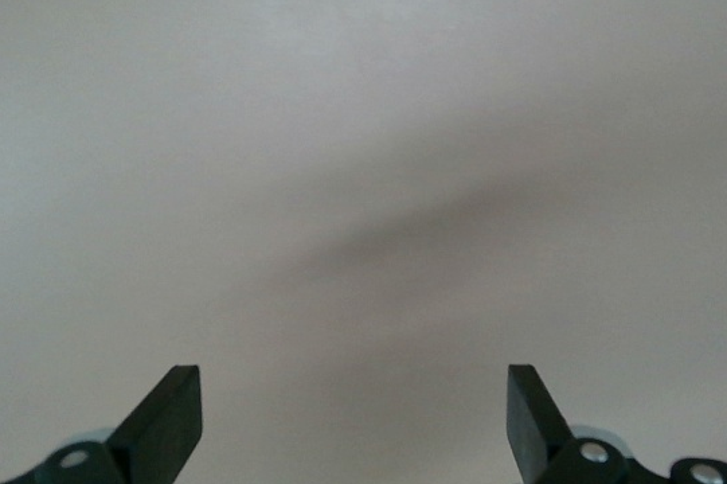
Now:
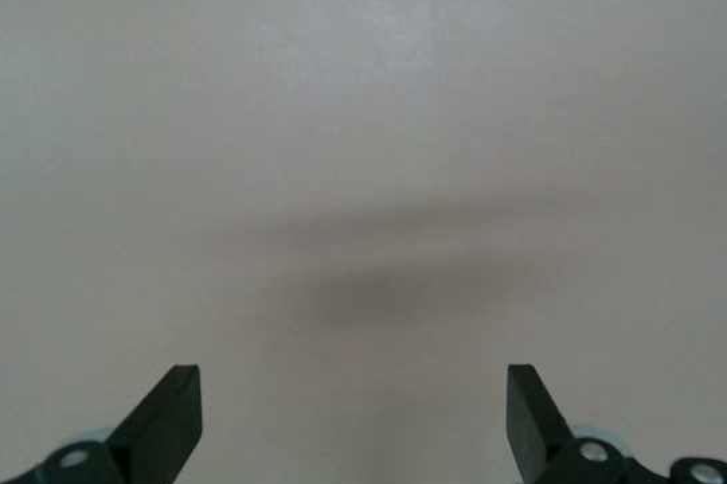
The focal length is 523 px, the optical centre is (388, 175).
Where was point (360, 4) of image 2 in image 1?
[256, 28]
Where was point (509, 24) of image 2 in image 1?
[433, 5]
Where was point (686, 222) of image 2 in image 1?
[695, 178]
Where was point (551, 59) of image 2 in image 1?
[493, 33]
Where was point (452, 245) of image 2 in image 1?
[434, 268]
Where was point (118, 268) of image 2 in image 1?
[85, 377]
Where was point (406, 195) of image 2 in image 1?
[368, 227]
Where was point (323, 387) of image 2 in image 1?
[337, 447]
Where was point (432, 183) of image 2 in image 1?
[393, 207]
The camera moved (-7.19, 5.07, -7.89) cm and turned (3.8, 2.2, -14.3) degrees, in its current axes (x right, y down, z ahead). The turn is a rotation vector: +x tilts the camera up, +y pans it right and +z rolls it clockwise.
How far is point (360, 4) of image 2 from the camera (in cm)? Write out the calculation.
In image 1: (256, 28)
Lens distortion: small
Corrected for the turn = (256, 28) rotated by (-3.8, -2.2, 14.3) degrees = (273, 33)
Parallax in x = 273 - 360 = -87 px
Pixels from centre = 273 - 388 = -115 px
Depth = (focal length · move right - pixels from centre · move ahead) / parallax = (523 · (-7.19) - (-115) · (-7.89)) / (-87) = (-3760.37 - 907.35) / (-87) = -4667.72 / (-87) = 53.7 cm
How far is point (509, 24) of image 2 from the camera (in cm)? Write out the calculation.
In image 1: (433, 5)
Lens distortion: small
Corrected for the turn = (433, 5) rotated by (-3.8, -2.2, 14.3) degrees = (448, 56)
Parallax in x = 448 - 509 = -61 px
Pixels from centre = 448 - 388 = 60 px
Depth = (focal length · move right - pixels from centre · move ahead) / parallax = (523 · (-7.19) - 60 · (-7.89)) / (-61) = (-3760.37 - (-473.4)) / (-61) = -3286.97 / (-61) = 53.9 cm
